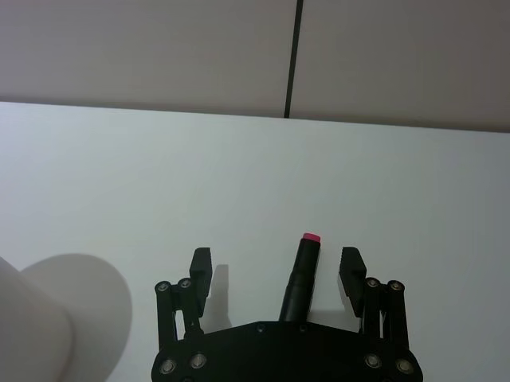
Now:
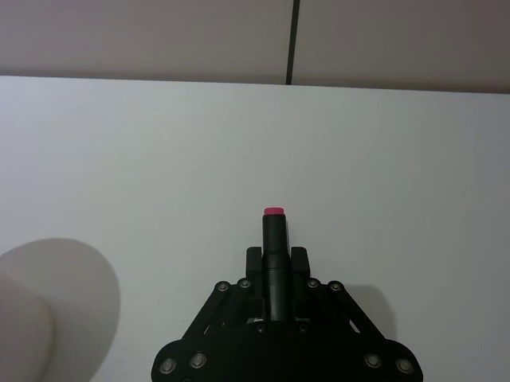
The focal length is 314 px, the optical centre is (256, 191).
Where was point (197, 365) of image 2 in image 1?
on the gripper
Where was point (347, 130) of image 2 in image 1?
[338, 159]
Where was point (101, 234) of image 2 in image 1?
[116, 249]
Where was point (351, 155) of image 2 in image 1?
[341, 182]
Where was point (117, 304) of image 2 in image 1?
[130, 313]
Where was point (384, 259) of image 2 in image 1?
hidden
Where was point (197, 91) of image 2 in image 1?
[204, 120]
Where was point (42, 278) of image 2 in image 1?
[62, 288]
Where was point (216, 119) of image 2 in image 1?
[221, 147]
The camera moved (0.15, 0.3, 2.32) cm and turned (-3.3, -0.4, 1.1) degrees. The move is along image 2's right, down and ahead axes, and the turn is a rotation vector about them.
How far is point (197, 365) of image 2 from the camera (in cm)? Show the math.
In image 1: it moves with the camera, so can't triangulate
Depth by eye ≈ 10.1 cm
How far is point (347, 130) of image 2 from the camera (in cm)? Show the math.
In image 1: (338, 159)
Lens distortion: small
Without the rotation = (338, 159) rotated by (3.3, 0.4, -1.1) degrees = (340, 139)
Shift in y = 139 − 130 = 9 px, too small to triangulate
Depth by eye ≈ 22.3 cm
